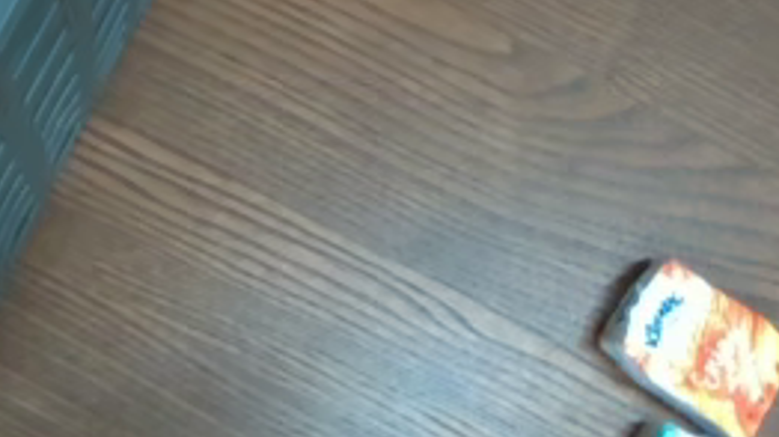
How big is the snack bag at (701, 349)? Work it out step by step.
Real size: about 7.8 cm
Opposite edges: (624, 298), (773, 397)
Size in pixels = sqrt((773 - 624)^2 + (397 - 298)^2) = 179 px
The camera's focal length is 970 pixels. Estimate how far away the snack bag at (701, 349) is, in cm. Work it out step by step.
Depth = focal length * real size / size in pixels = 970 * 7.8 / 179 = 42.3 cm
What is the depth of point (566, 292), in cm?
44.6
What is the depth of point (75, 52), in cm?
30.9
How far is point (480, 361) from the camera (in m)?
0.43
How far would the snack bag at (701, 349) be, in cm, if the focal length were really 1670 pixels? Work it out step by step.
Depth = focal length * real size / size in pixels = 1670 * 7.8 / 179 = 72.8 cm
